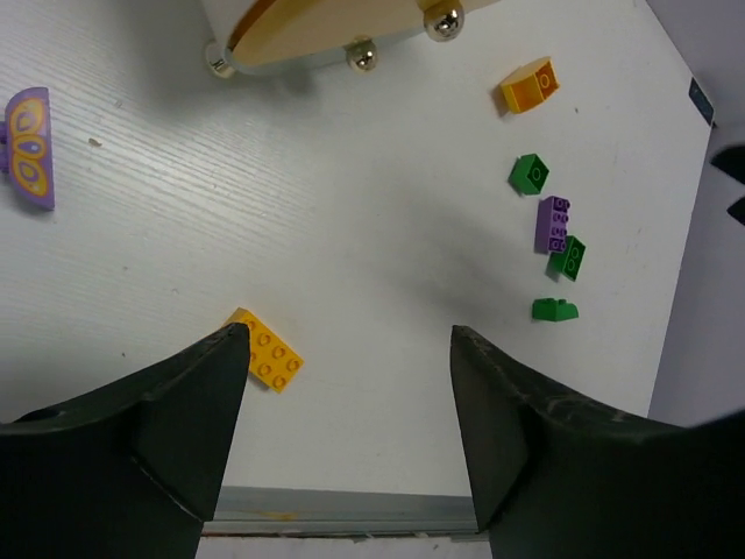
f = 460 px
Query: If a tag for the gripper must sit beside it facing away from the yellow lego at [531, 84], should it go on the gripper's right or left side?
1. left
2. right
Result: 1
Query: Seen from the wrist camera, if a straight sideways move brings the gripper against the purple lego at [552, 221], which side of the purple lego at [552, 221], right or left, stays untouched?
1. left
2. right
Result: 2
